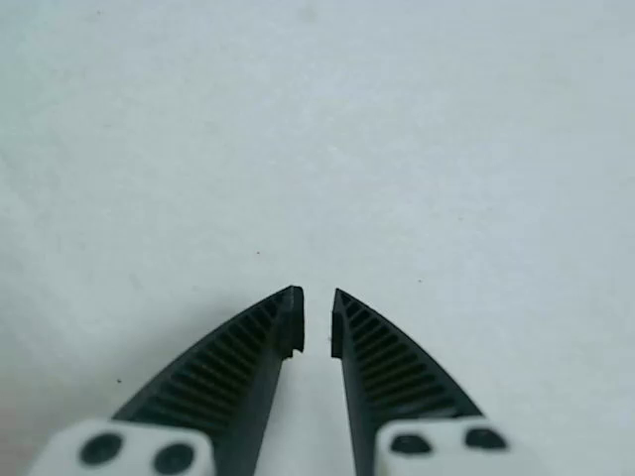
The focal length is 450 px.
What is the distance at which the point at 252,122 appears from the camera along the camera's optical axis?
16.6 centimetres

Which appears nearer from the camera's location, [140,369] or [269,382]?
[269,382]

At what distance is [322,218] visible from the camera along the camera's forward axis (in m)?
0.162

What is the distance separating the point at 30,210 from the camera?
0.487ft

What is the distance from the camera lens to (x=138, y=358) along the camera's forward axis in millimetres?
143

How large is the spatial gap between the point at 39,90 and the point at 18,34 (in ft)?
0.081

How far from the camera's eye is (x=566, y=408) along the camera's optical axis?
0.159 m

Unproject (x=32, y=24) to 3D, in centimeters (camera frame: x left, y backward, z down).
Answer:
(10.8, -16.2, -7.8)

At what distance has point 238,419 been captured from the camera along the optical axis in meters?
0.085

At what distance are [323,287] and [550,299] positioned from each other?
0.278ft

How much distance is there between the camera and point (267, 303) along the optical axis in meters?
0.123

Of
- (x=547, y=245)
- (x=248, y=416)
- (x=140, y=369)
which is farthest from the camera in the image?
(x=547, y=245)

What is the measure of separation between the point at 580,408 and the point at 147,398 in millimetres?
147

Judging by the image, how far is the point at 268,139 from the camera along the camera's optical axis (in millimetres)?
165

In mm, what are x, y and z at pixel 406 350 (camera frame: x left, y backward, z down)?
(-18, -103, 26)

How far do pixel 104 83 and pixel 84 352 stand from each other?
94 mm

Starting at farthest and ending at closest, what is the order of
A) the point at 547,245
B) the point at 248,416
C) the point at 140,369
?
1. the point at 547,245
2. the point at 140,369
3. the point at 248,416

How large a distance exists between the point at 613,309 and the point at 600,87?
0.094 meters

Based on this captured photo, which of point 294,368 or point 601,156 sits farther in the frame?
point 601,156

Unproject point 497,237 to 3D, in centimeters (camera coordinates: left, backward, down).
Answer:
(-6.4, -16.9, 0.0)

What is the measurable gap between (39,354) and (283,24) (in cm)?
14.5

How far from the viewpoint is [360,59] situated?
7.00 inches
